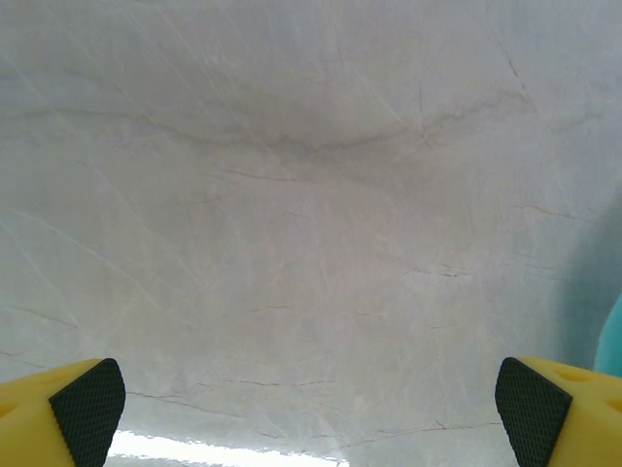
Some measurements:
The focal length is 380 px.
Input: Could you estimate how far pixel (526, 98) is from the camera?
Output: 20.6 cm
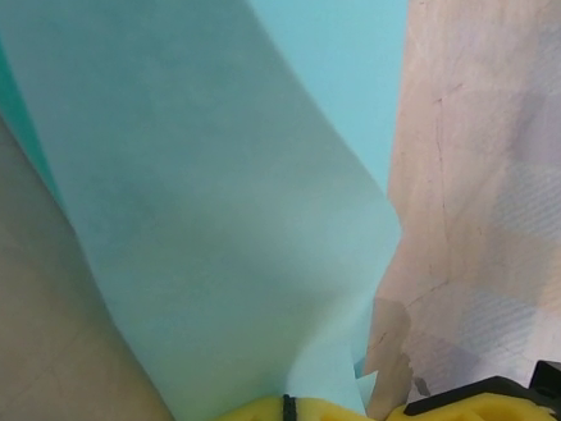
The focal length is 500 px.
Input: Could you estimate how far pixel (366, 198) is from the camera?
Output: 9.3 cm
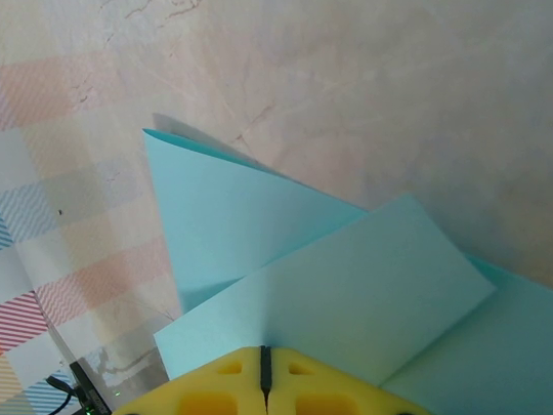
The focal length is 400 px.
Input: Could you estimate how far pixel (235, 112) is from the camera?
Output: 7.2 cm
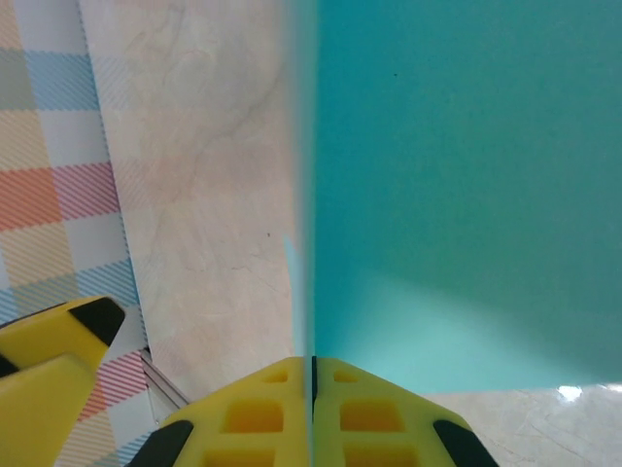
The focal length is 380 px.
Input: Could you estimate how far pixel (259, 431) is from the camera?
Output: 7.3 cm
